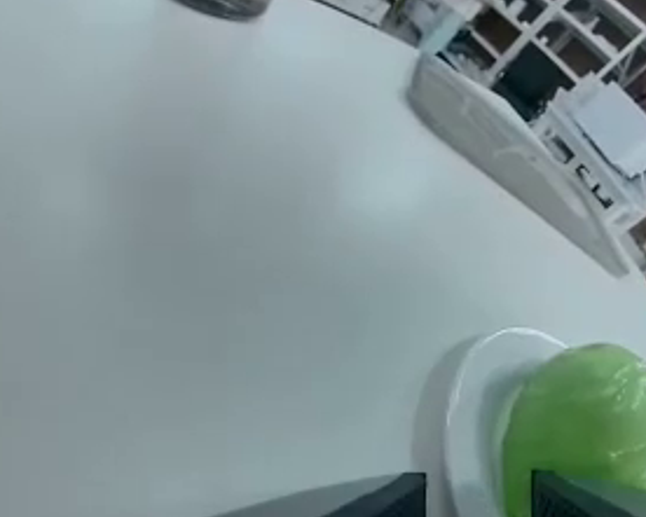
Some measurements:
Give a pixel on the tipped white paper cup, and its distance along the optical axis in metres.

I can't answer that: there isn't a tipped white paper cup in the photo.

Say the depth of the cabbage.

Roughly 0.077 m.

